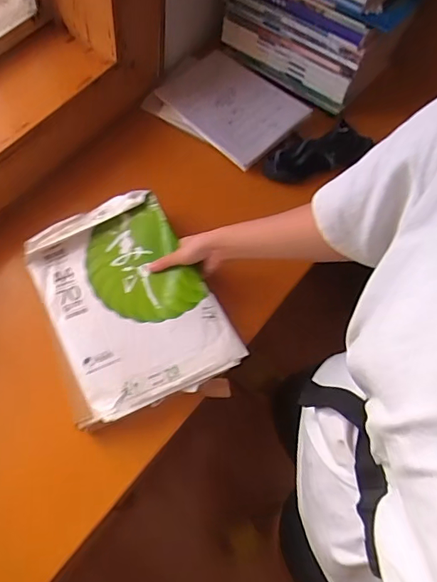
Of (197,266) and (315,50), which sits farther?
(315,50)

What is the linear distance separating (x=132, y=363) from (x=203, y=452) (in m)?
0.768

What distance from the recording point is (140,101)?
907mm

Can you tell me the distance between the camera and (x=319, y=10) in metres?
0.812

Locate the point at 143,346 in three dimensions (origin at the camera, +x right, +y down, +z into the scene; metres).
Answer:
(-0.119, 0.085, 0.678)

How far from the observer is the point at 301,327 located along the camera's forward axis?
147.9cm

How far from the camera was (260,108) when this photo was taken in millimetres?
911

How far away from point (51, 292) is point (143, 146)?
1.283 ft

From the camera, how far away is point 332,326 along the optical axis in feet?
4.885

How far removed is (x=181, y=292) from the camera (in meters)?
0.705

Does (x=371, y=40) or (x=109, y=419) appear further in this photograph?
(x=371, y=40)

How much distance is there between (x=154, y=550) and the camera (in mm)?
1245

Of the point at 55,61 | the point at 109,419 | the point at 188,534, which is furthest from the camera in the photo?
the point at 188,534

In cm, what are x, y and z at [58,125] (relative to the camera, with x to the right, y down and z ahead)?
(-29.3, -30.1, 77.9)

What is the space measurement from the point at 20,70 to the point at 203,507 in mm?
1200

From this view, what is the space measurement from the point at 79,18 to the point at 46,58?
91mm

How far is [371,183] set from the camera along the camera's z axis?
432 millimetres

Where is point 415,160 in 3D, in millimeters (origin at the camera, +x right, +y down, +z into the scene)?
(147, -100, 370)

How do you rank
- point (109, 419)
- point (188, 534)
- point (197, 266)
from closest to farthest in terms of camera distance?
1. point (109, 419)
2. point (197, 266)
3. point (188, 534)

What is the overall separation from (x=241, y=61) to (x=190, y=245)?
0.497 metres

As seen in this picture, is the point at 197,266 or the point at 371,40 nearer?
the point at 197,266

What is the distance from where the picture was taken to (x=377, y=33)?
80.5cm

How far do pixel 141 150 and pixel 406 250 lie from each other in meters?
0.690
